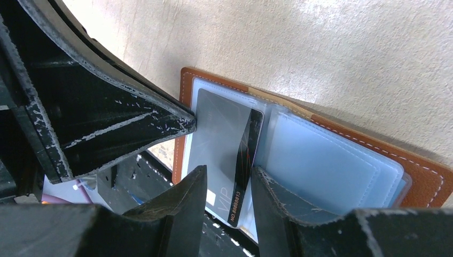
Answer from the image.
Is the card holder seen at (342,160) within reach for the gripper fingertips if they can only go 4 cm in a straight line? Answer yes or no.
no

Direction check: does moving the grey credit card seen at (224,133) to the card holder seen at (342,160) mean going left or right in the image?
right

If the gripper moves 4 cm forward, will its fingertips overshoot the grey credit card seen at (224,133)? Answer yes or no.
yes

